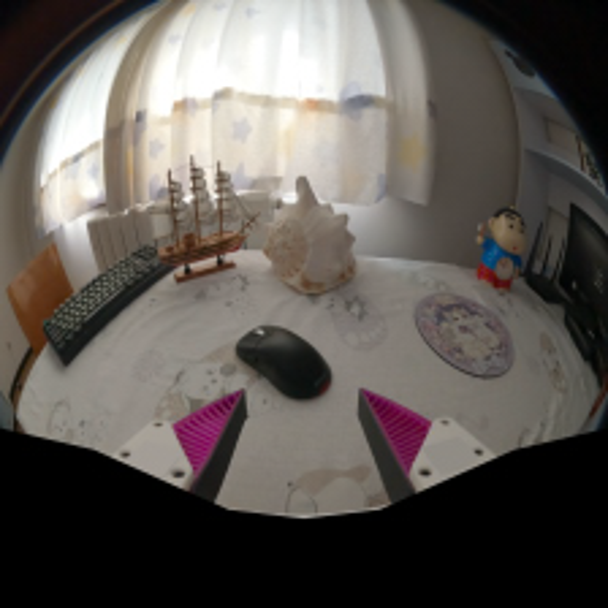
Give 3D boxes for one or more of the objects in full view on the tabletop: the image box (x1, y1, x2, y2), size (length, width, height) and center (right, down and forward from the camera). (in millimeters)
1. black computer mouse: [236, 326, 331, 399], [113, 55, 34], [-25, 65, 267] mm

